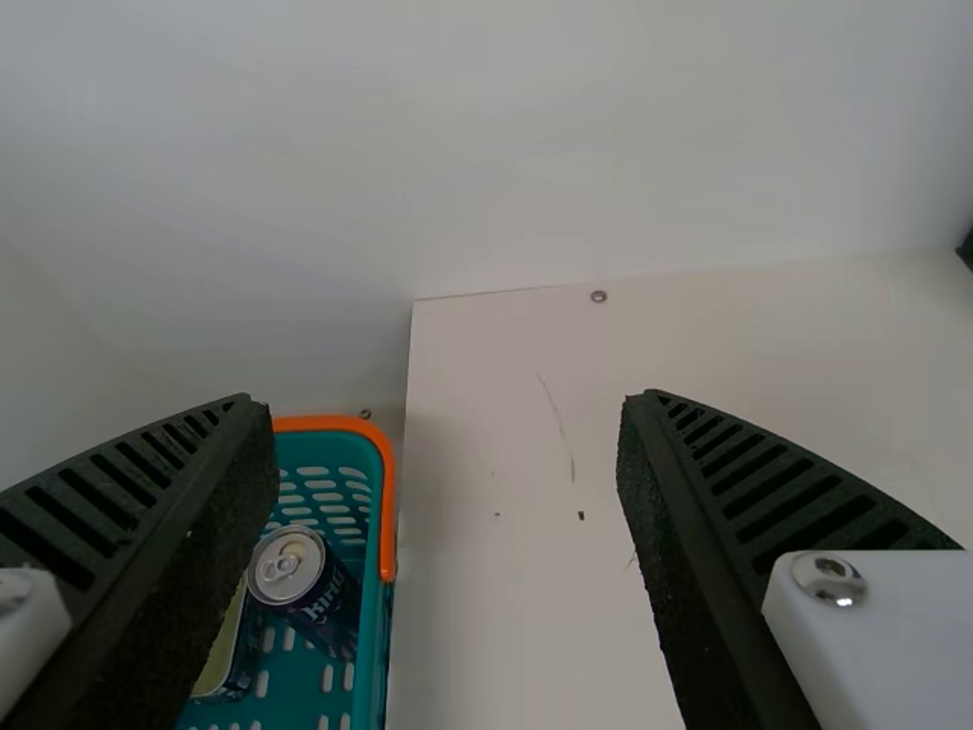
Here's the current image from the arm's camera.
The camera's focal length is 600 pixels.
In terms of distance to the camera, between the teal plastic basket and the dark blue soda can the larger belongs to the teal plastic basket.
